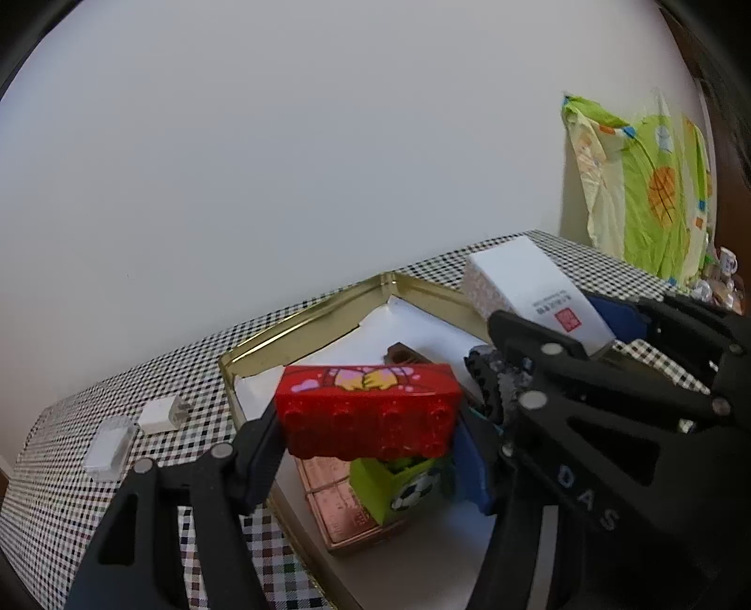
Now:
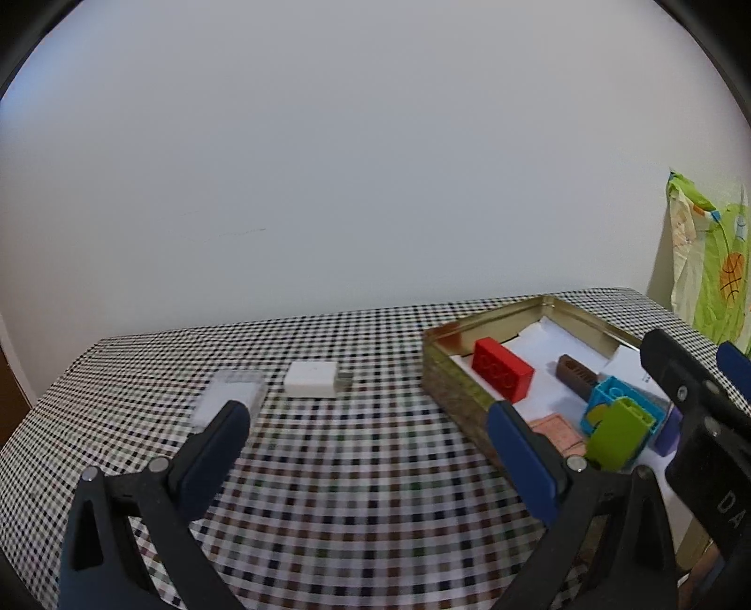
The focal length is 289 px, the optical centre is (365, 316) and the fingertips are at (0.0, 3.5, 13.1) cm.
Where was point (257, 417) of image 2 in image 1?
[127, 457]
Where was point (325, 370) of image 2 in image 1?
[166, 406]
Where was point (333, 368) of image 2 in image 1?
[171, 403]
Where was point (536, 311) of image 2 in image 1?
[379, 293]
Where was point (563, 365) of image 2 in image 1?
[391, 357]
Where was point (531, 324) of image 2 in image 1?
[376, 309]
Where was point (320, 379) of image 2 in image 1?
[161, 416]
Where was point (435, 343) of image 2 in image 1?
[228, 369]
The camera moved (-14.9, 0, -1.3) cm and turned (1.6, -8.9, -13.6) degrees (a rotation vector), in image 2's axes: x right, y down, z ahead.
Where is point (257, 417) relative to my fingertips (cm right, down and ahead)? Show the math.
Match in image 1: (127, 457)
Lens distortion: too large to triangulate
Depth by eye: about 25.5 cm
Right of the camera: about -10.5 cm
Down from the camera: about 9.8 cm
From the fingertips = (right, down, depth) - fingertips = (-10.5, 9.8, 25.5) - (0.0, 3.5, 13.1) = (-10.5, 6.3, 12.4) cm
Between the fingers? no
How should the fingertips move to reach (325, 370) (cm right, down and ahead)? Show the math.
Match in image 1: (166, 406)
Lens distortion: too large to triangulate
Depth by eye: about 29.0 cm
Right of the camera = (x - centre x) * depth / focal length = (325 - 365) * 29.0 / 289 = -4.0 cm
Down from the camera = (y - centre y) * depth / focal length = (370 - 316) * 29.0 / 289 = 5.4 cm
From the fingertips = (right, down, depth) - fingertips = (-4.0, 5.4, 29.0) - (0.0, 3.5, 13.1) = (-4.0, 1.9, 15.9) cm
Between the fingers? no
